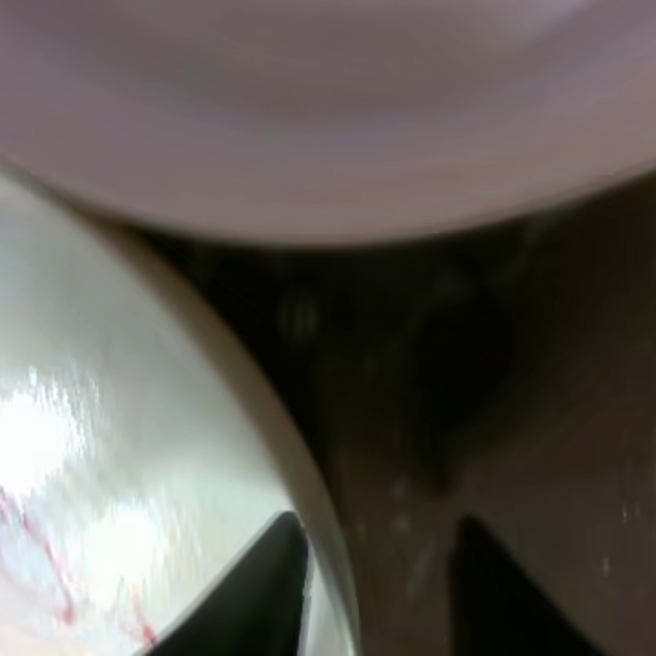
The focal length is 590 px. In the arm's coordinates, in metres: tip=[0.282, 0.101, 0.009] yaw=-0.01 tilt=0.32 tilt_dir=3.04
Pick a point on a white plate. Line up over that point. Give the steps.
White plate: at (327, 121)
Where the gripper would land: (402, 482)
Offset right in the picture ≈ -0.013 m
Offset up in the picture ≈ 0.063 m
Picture right, in the arm's axes = (cos(yaw), sin(yaw)) = (cos(-0.01), sin(-0.01)) = (1.000, -0.010)
Picture up, in the arm's axes = (-sin(yaw), cos(yaw)) = (0.010, 1.000)
Move = offset right * picture right + offset up * picture up = -0.013 * (1.000, -0.010) + 0.063 * (0.010, 1.000) = (-0.012, 0.063) m
Target = tip + move = (0.282, 0.101) + (-0.012, 0.063) = (0.270, 0.164) m
Distance to move = sqrt((-0.012)^2 + 0.063^2) = 0.064 m
Already lined up (within 0.02 m)? 0.064 >= 0.02, so no
